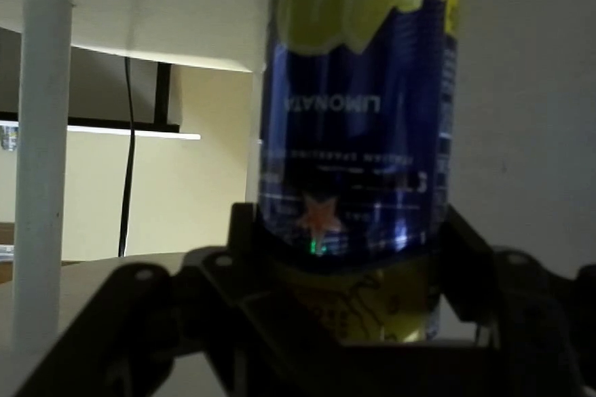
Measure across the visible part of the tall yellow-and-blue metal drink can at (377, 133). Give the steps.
Physical size: about 5.4 cm
Opposite edges: (260, 127), (451, 138)
Size in pixels = sqrt((451 - 260)^2 + (138 - 127)^2) = 191 px
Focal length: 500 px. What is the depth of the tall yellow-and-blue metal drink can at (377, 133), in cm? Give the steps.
Distance from the camera = focal length * physical size / size in pixels = 500 * 5.4 / 191 = 14.1 cm
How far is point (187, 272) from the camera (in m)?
0.125
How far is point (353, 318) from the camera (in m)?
0.134
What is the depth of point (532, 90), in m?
0.188
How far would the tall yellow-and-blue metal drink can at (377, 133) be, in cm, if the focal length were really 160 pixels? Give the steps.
Distance from the camera = focal length * physical size / size in pixels = 160 * 5.4 / 191 = 4.5 cm
